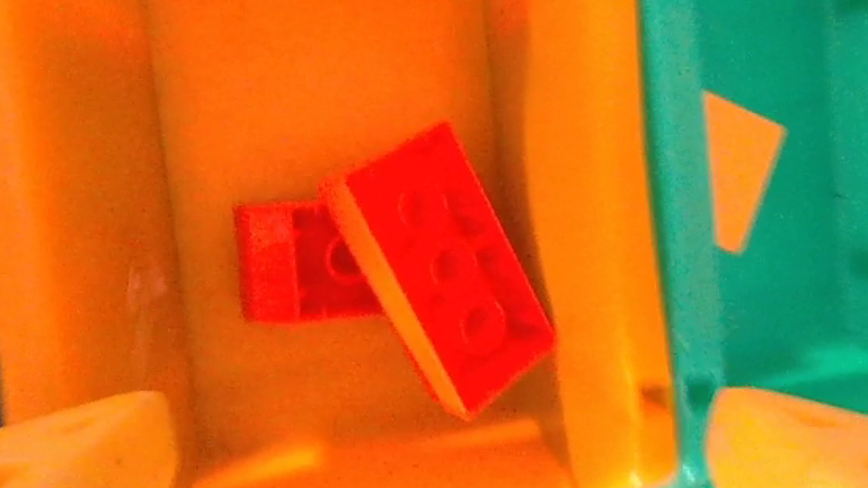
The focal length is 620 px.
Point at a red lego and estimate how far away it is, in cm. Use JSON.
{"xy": [444, 267], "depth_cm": 14.6}
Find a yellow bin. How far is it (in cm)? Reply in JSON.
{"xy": [66, 124], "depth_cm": 11.5}
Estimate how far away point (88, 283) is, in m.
0.117
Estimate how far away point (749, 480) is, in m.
0.084
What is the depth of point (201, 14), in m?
0.176
